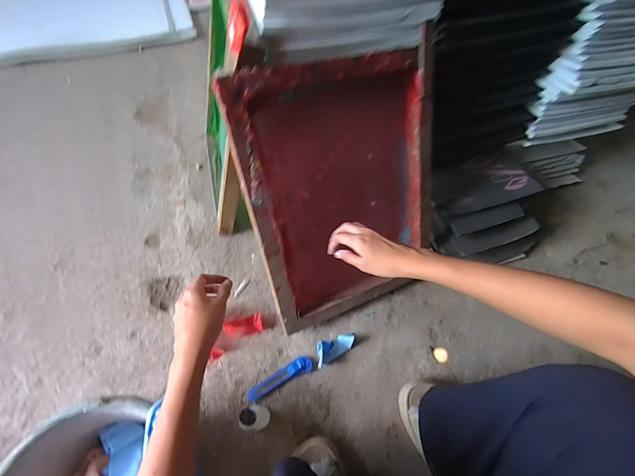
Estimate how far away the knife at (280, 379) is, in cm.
59.1
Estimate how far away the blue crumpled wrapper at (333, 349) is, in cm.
61.0
